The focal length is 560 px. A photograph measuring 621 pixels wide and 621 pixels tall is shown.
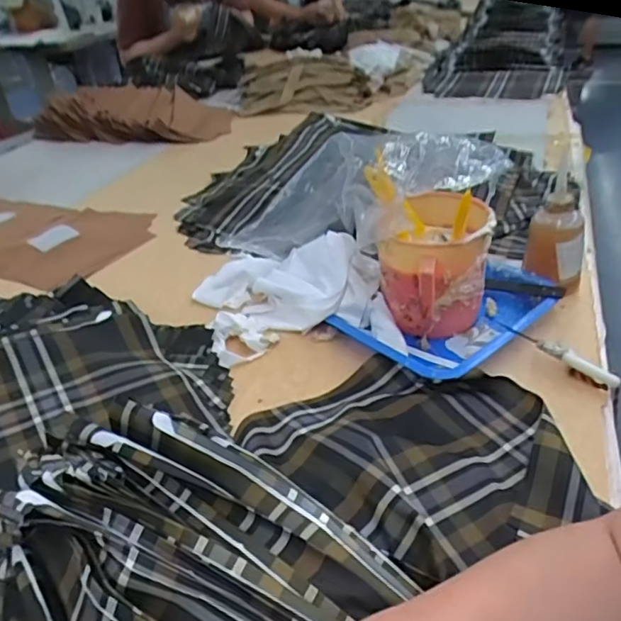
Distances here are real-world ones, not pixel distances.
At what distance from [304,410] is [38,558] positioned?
0.795ft

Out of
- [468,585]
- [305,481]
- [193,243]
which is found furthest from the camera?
[193,243]

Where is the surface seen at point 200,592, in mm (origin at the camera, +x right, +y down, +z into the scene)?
(-62, 160, 320)

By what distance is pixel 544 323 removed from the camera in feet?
2.009

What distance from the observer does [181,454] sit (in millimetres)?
415

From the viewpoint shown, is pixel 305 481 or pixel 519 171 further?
pixel 519 171

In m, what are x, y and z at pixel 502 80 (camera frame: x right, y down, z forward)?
(0.492, -0.590, 1.447)

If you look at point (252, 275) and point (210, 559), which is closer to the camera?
point (210, 559)

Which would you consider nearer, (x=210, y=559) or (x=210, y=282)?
(x=210, y=559)

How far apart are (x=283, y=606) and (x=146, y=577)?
80 millimetres

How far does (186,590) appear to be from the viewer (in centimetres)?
32.1

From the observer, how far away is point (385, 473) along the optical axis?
42.3 cm

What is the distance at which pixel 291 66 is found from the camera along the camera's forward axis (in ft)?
4.077

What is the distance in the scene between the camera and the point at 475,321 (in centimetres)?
62.8

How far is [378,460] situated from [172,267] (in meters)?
0.460

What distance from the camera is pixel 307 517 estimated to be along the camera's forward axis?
37.9 centimetres

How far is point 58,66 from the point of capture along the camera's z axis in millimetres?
2514

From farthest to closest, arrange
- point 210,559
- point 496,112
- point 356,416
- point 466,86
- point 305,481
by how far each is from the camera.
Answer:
point 466,86, point 496,112, point 356,416, point 305,481, point 210,559

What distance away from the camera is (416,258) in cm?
56.0

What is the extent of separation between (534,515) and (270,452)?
0.211m

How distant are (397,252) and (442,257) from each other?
0.153 ft

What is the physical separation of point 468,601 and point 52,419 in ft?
1.277

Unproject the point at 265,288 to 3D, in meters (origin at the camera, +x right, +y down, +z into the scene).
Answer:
(-0.054, -0.027, 0.676)
